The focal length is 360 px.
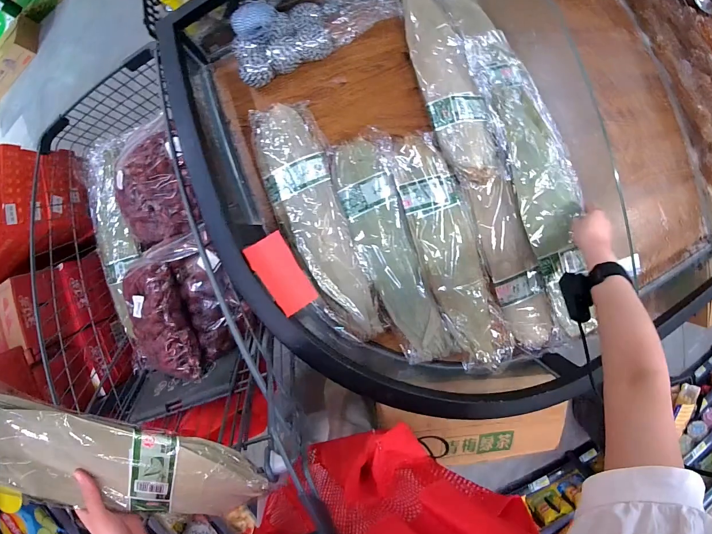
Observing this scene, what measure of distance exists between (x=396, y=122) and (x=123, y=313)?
71.8cm

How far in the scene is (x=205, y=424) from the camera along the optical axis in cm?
46.3

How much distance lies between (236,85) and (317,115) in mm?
173

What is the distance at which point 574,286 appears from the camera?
389mm

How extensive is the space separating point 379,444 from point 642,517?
1.283ft

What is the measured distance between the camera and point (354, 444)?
492 mm

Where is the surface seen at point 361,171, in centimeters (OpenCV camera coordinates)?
(0.6, -14.8, 53.7)

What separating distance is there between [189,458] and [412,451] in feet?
0.999

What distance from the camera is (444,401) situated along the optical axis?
1.415 ft

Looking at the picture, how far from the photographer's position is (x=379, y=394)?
426 mm

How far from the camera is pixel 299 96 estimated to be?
56.4 cm

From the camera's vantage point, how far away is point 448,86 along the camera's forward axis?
52.5 centimetres

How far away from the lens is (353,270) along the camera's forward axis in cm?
55.4

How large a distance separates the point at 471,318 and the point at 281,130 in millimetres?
433

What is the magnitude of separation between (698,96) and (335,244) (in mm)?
941

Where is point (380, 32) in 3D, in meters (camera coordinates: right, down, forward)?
(0.028, -0.434, 0.549)

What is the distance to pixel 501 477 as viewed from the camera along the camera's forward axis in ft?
4.302

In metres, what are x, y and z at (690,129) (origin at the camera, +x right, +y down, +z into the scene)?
(0.816, -0.385, 0.540)
